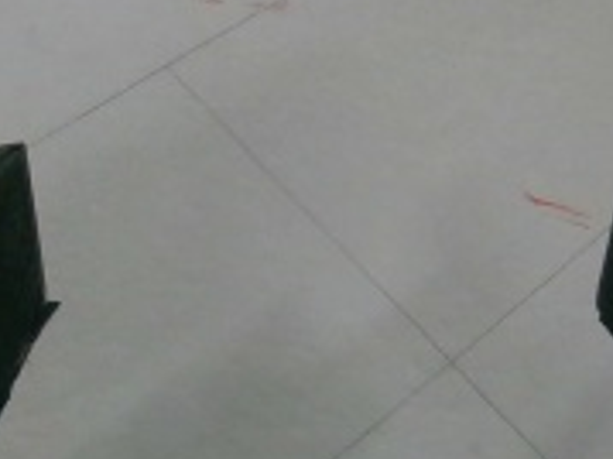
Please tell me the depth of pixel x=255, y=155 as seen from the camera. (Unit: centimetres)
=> 16.0 cm.
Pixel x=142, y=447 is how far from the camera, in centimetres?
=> Its depth is about 12.8 cm.
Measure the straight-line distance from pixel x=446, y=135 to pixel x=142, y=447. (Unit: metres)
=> Roughly 0.091 m.
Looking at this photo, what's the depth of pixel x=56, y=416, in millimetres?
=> Approximately 131 mm.
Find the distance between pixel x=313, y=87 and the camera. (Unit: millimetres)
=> That's 170 mm.
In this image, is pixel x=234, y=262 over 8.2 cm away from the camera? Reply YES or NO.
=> YES
